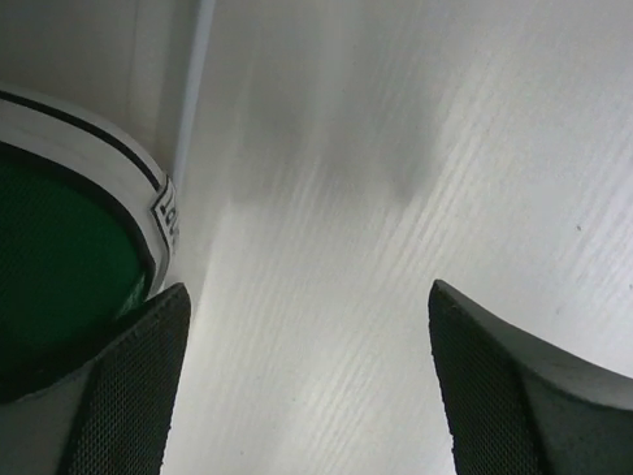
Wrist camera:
**What's the left-right separation from the fingertips to the outer green sneaker at (x=50, y=177) in m? Answer in JSON. Count left as positive.**
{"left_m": 0.060}

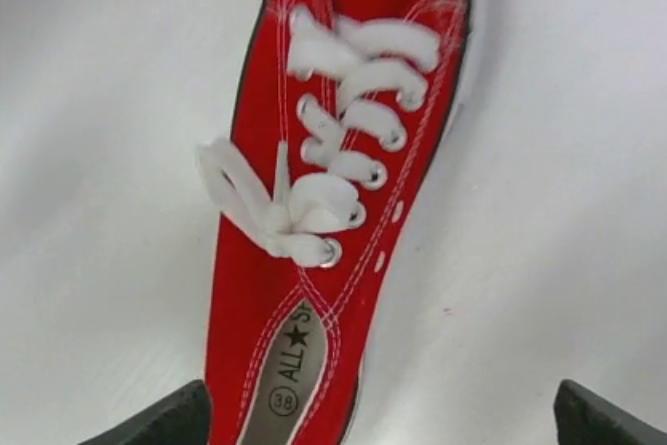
**What's the left-right separation from the fingertips to the red shoe at (x=360, y=52) in m? Answer in JSON. Positive means left.**
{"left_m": 0.007}

